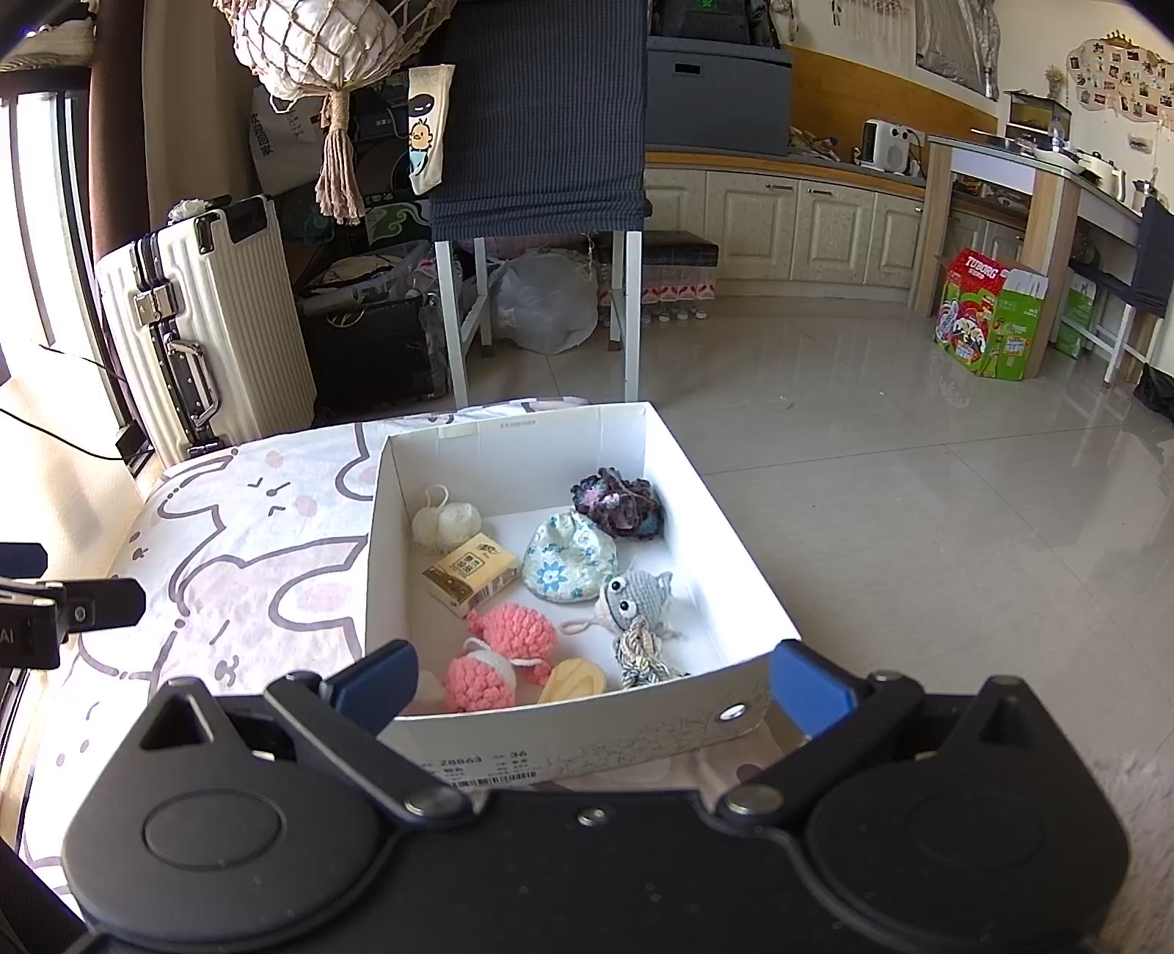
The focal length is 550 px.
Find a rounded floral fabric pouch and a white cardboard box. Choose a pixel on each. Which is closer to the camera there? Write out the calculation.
Rounded floral fabric pouch: pixel (569, 561), depth: about 48.9 cm
White cardboard box: pixel (515, 468), depth: about 55.0 cm
Comparison: 48.9 < 55.0
Closer to the camera: rounded floral fabric pouch
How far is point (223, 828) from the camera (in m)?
0.042
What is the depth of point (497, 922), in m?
0.038
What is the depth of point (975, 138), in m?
1.846
